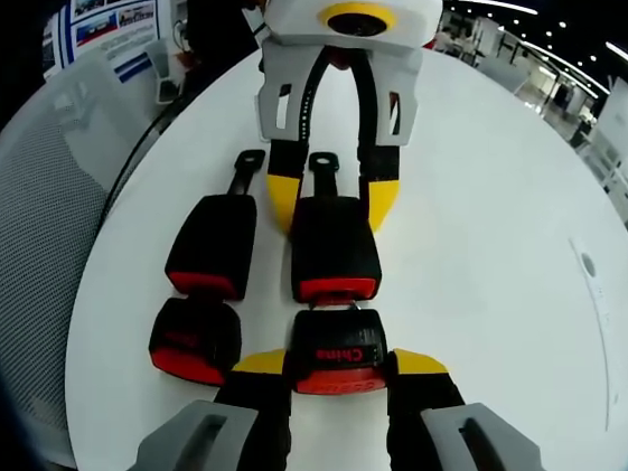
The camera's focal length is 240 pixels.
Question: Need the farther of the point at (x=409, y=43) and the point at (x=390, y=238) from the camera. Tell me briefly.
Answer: It's the point at (x=390, y=238).

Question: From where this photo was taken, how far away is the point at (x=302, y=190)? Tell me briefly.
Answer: 21 centimetres or so.

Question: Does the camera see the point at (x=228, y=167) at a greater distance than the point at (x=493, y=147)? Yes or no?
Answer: No.

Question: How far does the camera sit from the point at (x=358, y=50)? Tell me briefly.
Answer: Its depth is about 11 centimetres.

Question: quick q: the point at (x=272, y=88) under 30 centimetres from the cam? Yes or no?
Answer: Yes.

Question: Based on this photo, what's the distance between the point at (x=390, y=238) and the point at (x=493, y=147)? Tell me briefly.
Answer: approx 31 centimetres

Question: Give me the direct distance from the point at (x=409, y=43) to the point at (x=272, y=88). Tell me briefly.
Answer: It's about 8 centimetres.

